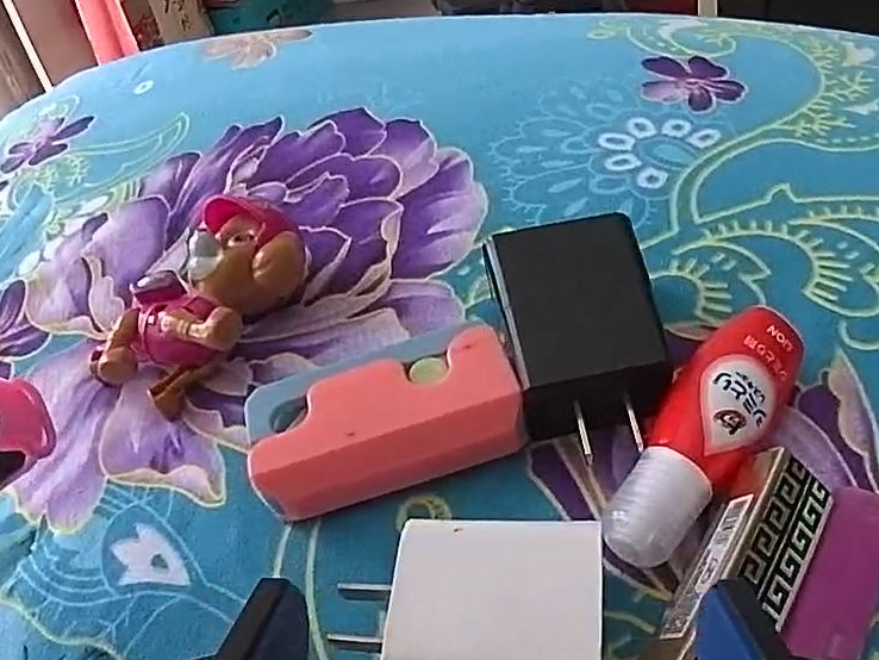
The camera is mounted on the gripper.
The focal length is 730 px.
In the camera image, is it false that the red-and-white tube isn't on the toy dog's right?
yes
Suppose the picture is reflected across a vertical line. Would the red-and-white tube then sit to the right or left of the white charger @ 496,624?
left
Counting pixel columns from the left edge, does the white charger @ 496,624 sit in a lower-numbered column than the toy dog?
no
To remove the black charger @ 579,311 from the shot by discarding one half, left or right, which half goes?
right
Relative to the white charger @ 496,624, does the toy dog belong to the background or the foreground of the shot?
the background
